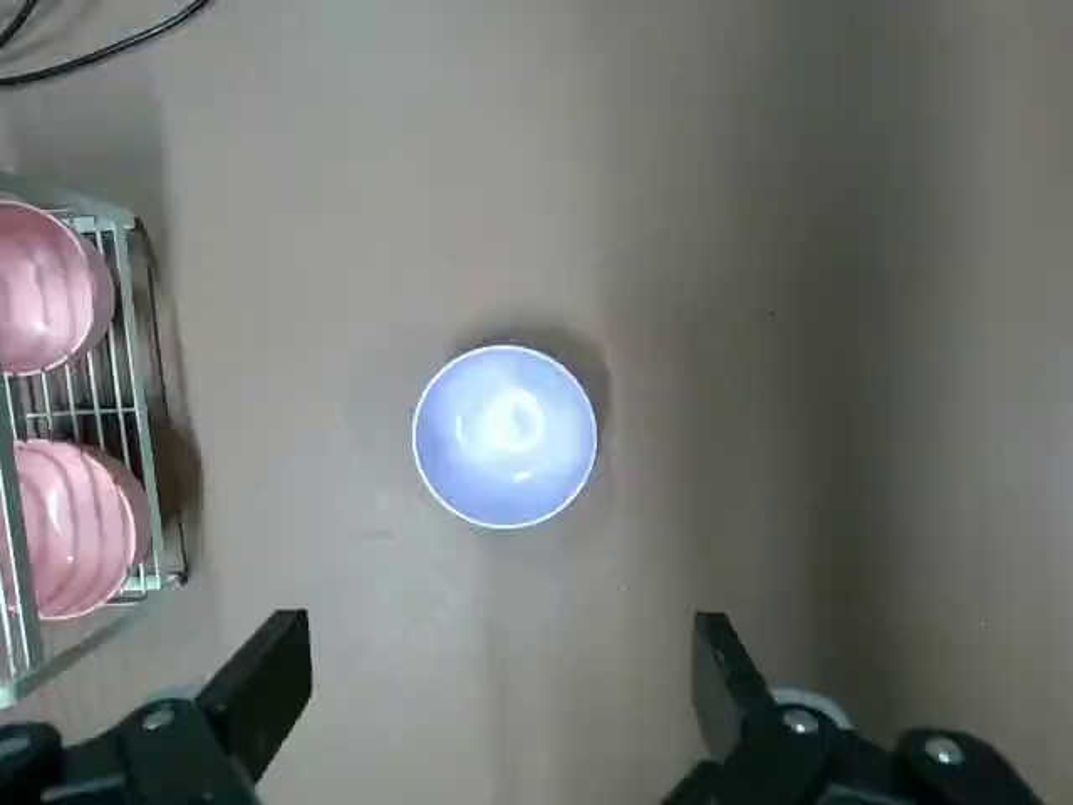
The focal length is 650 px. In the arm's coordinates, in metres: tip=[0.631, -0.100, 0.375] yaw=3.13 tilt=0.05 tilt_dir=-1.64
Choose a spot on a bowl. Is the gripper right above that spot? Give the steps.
Bowl: at (505, 420)
Going straight down, the gripper lands at: (535, 438)
Error right in the picture ≈ -0.024 m
Error up in the picture ≈ 0.015 m
Picture right, in the arm's axes = (cos(yaw), sin(yaw)) = (cos(3.13), sin(3.13)) = (-1.000, 0.012)
Picture up, in the arm's axes = (-sin(yaw), cos(yaw)) = (-0.012, -1.000)
Move = error right × picture right + error up × picture up = -0.024 × (-1.000, 0.012) + 0.015 × (-0.012, -1.000) = (0.024, -0.015) m
Goal = tip + move = (0.631, -0.100) + (0.024, -0.015) = (0.655, -0.115) m
Distance to move = √(0.024² + (-0.015)²) = 0.028 m
Lined up (within 0.02 m)? 0.028 ≥ 0.02, so no
